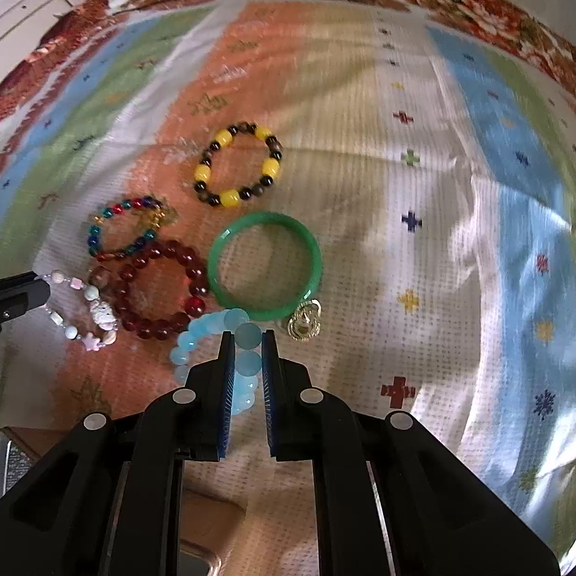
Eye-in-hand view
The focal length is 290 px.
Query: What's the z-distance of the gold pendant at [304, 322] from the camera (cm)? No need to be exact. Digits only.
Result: 17
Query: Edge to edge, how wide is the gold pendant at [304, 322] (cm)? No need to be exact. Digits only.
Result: 2
